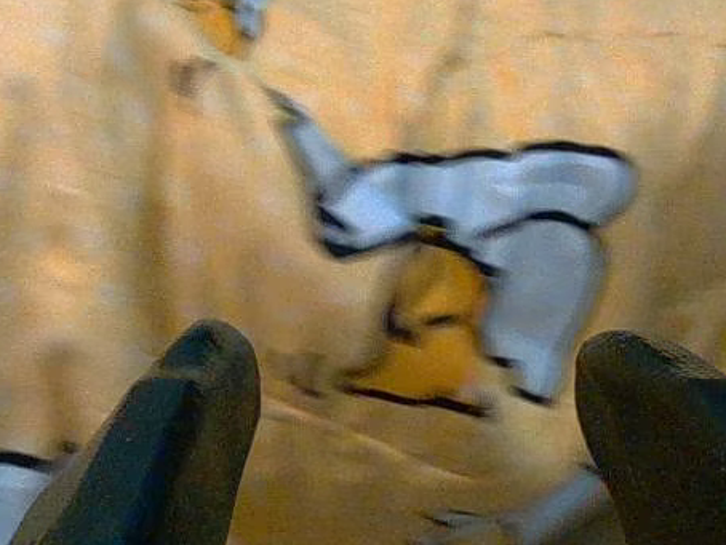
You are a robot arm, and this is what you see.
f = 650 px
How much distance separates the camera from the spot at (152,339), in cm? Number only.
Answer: 26.7
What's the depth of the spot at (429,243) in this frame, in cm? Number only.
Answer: 30.6
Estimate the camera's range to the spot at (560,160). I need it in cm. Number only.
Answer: 34.9
